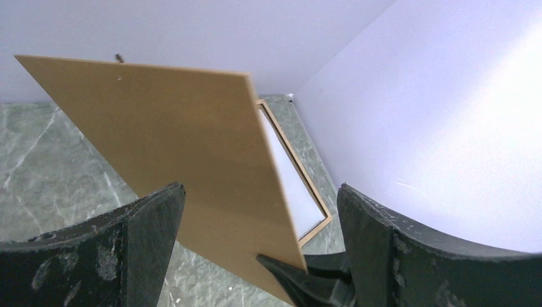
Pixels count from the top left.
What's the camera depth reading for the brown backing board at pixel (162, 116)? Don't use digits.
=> eight inches
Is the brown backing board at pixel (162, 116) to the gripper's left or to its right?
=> left
